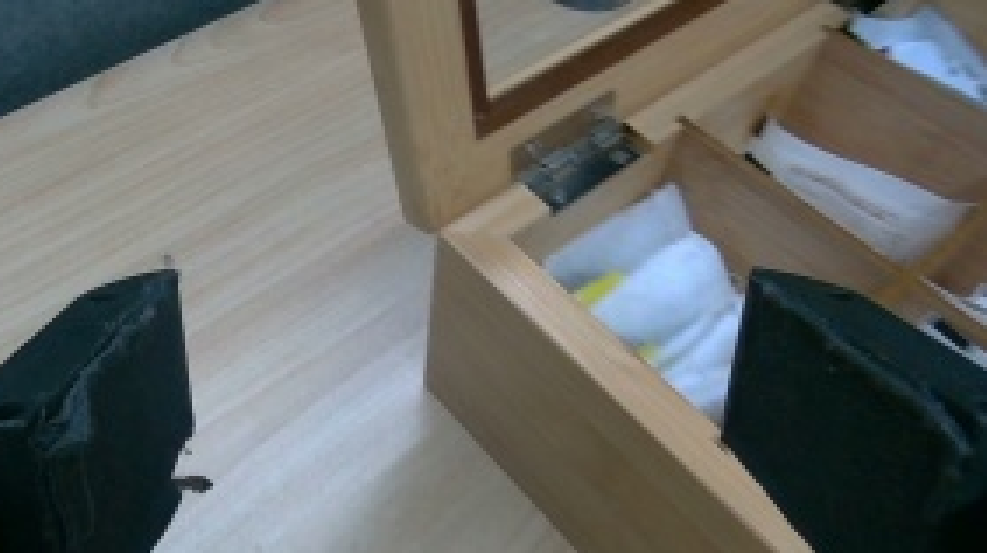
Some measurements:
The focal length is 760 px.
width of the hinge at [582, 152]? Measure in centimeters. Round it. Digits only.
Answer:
2
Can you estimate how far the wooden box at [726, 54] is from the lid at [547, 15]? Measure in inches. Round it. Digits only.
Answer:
6
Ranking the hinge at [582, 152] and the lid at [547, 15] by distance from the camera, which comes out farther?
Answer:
lid
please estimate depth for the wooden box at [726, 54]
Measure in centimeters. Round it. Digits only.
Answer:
22
